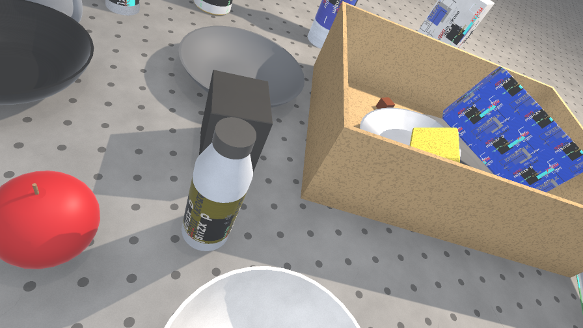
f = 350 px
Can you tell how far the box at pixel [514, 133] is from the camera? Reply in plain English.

The camera depth at the box at pixel [514, 133] is 482 mm.

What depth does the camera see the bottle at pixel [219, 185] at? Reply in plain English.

The bottle at pixel [219, 185] appears at a camera distance of 263 mm.

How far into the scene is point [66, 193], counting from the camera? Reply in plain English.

The depth of point [66, 193] is 258 mm.

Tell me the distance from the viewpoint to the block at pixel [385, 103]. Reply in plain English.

The block at pixel [385, 103] lies at roughly 581 mm from the camera.

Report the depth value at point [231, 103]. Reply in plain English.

The distance between the lens and point [231, 103] is 350 mm.

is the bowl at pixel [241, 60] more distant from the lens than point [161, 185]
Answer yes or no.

Yes.

